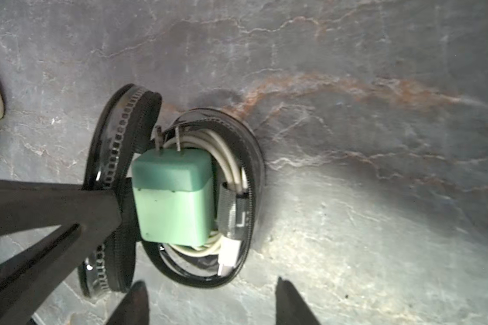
Query: Checking: how far is the mint-green charger block located at (170, 175) from my camera right now? Use mm. Answer in JSON.
Result: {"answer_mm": 128}
Query: From this photo, how wide is the mint-green charger block located at (170, 175)? Use mm. Answer in JSON.
Result: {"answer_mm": 36}
